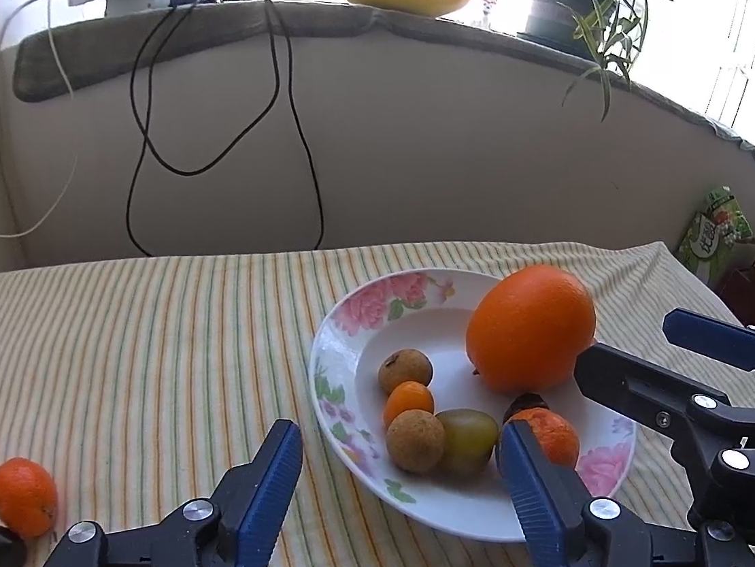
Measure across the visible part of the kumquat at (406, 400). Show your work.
Actual size ≈ 2.3 cm
Opposite edges: (384, 408), (431, 393)
Size in pixels = √((431 - 384)² + (408 - 393)²) = 49 px
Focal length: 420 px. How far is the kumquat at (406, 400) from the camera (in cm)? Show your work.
Distance from the camera = focal length · actual size / size in pixels = 420 · 2.3 / 49 = 19.7 cm
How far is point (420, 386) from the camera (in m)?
0.193
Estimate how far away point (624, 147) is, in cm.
54.8
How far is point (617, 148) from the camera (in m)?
0.547
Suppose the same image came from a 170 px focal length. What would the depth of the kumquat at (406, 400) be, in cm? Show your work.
Distance from the camera = focal length · actual size / size in pixels = 170 · 2.3 / 49 = 8.0 cm
